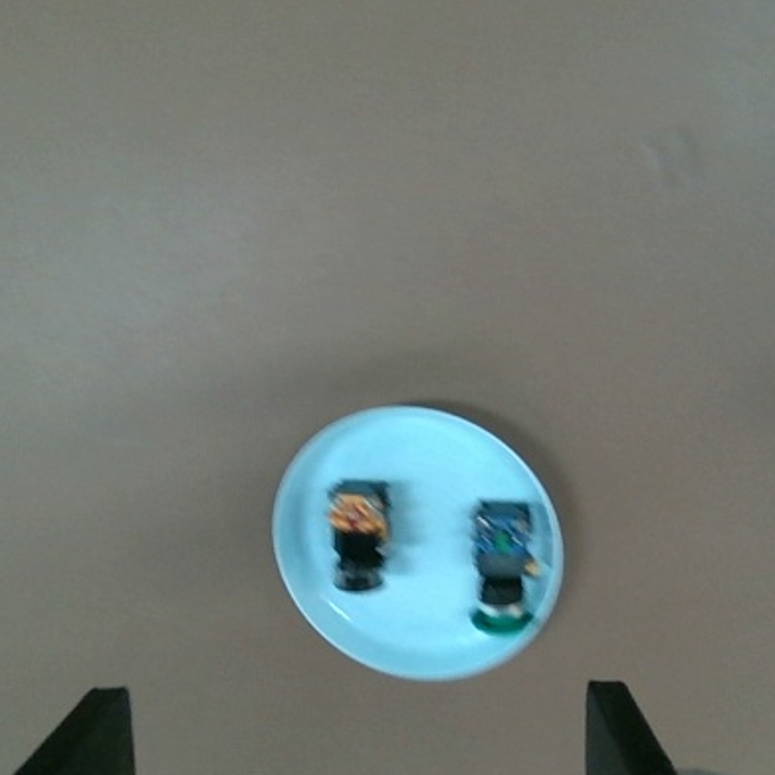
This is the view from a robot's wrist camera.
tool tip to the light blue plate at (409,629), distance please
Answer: 360 mm
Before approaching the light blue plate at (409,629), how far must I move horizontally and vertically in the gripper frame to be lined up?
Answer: 7 mm to the right; 115 mm down
